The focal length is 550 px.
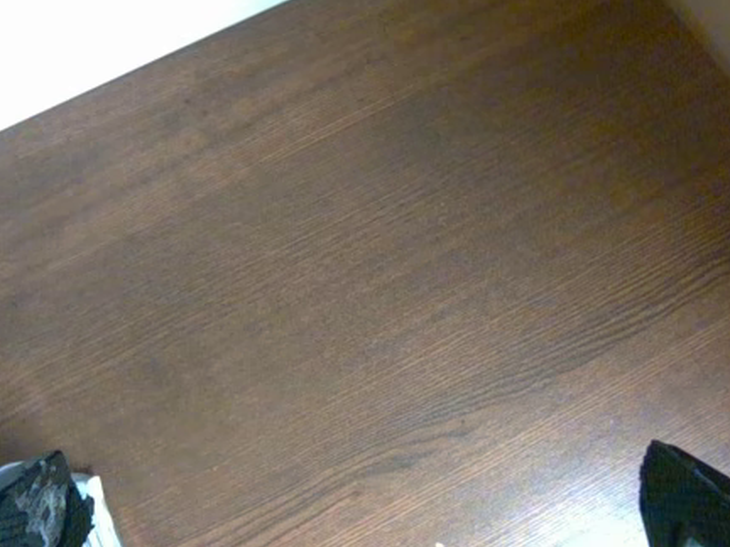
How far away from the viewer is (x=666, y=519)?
0.08 meters

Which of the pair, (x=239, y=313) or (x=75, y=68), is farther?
(x=75, y=68)

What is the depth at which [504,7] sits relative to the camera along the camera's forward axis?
536 millimetres

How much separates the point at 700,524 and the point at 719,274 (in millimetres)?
467

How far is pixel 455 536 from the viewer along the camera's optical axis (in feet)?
1.32

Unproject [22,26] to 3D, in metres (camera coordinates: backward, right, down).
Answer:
(-0.413, -0.268, -0.194)

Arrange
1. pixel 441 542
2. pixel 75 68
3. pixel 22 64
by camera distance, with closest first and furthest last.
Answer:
1. pixel 441 542
2. pixel 22 64
3. pixel 75 68

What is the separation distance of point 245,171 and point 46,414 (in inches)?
10.07

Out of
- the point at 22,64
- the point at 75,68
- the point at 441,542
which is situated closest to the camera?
the point at 441,542

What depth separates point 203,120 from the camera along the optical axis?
0.49 meters

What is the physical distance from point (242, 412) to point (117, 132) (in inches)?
10.87

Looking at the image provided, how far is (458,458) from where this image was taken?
0.42 m

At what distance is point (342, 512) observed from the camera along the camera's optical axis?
1.326ft

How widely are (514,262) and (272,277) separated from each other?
0.20 meters

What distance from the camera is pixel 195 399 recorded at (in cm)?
42.2

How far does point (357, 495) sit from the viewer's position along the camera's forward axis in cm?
40.8

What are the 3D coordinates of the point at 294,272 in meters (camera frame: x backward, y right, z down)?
(-0.454, -0.059, -0.001)

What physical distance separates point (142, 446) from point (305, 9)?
0.42 m

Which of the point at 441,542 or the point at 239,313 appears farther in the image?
the point at 239,313

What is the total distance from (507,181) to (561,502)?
26.2cm

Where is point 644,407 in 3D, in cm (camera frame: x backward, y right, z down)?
(-43.5, 21.7, 10.5)

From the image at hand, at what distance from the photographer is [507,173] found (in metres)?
0.49

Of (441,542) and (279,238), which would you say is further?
(279,238)
